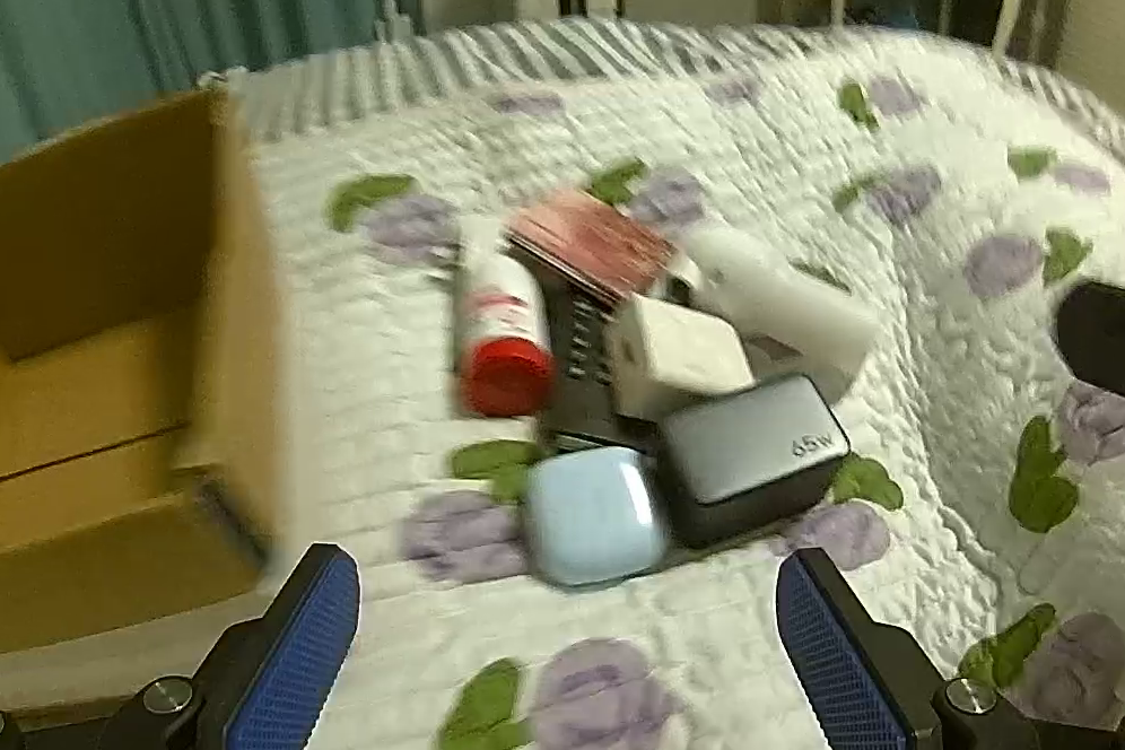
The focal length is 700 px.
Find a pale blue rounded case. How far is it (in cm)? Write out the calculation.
Position in the image: (593, 515)
Edge pixels: (581, 449), (605, 583)
Apparent size = √((605 - 581)² + (583 - 449)²) = 136 px
Physical size ≈ 5.0 cm
Depth = focal length · physical size / apparent size = 700 · 5.0 / 136 = 25.7 cm
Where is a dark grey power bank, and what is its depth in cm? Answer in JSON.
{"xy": [749, 459], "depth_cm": 23.7}
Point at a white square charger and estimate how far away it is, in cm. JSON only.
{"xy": [681, 363], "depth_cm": 26.4}
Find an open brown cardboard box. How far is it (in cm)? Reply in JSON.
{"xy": [26, 383], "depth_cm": 29.1}
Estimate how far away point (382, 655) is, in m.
0.213
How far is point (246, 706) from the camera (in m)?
0.075
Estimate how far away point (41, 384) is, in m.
0.290
